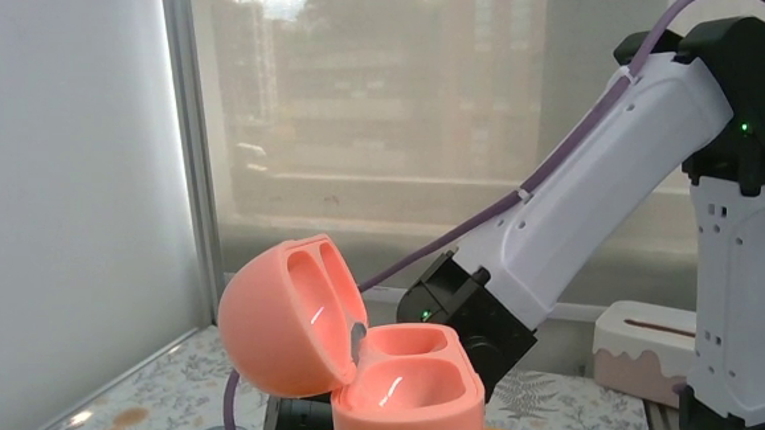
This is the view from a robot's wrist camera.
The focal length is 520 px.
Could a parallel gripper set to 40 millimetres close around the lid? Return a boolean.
true

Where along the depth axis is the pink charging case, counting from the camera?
71 millimetres

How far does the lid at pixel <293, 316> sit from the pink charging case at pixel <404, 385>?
18 millimetres

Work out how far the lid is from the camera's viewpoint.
64 millimetres

